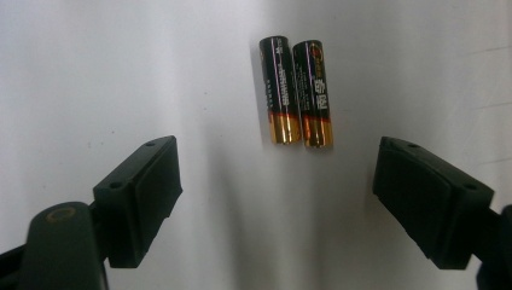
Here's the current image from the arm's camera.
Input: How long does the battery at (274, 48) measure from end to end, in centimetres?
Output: 4.8 centimetres
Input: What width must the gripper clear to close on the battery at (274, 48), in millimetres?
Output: 13 millimetres
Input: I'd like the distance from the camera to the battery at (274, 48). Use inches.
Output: 4.6 inches
